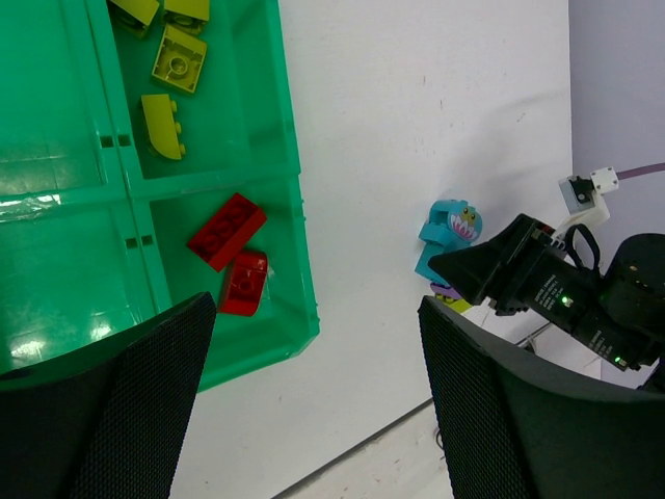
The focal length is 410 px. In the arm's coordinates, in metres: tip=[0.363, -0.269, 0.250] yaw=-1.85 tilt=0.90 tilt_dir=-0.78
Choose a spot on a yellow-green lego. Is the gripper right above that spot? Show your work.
Yellow-green lego: at (181, 56)
Going straight down, the gripper lands at: (188, 243)
Offset right in the picture ≈ -0.003 m
Offset up in the picture ≈ 0.147 m
Picture right, in the arm's axes = (cos(yaw), sin(yaw)) = (cos(-1.85), sin(-1.85)) = (-0.276, -0.961)
Picture up, in the arm's axes = (-sin(yaw), cos(yaw)) = (0.961, -0.276)
Move = offset right · picture right + offset up · picture up = -0.003 · (-0.276, -0.961) + 0.147 · (0.961, -0.276) = (0.142, -0.038) m
Target = tip + move = (0.363, -0.269) + (0.142, -0.038) = (0.505, -0.307) m
Distance to move = √(0.142² + (-0.038)²) = 0.147 m
Lined up (within 0.02 m)? 0.147 ≥ 0.02, so no
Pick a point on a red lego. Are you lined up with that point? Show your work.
Red lego: at (236, 222)
Going straight down, the gripper lands at: (188, 243)
Offset right in the picture ≈ 0.037 m
Offset up in the picture ≈ 0.017 m
Picture right, in the arm's axes = (cos(yaw), sin(yaw)) = (cos(-1.85), sin(-1.85)) = (-0.276, -0.961)
Picture up, in the arm's axes = (-sin(yaw), cos(yaw)) = (0.961, -0.276)
Move = offset right · picture right + offset up · picture up = 0.037 · (-0.276, -0.961) + 0.017 · (0.961, -0.276) = (0.006, -0.040) m
Target = tip + move = (0.363, -0.269) + (0.006, -0.040) = (0.369, -0.309) m
Distance to move = √(0.006² + (-0.040)²) = 0.040 m
Lined up (within 0.02 m)? 0.040 ≥ 0.02, so no
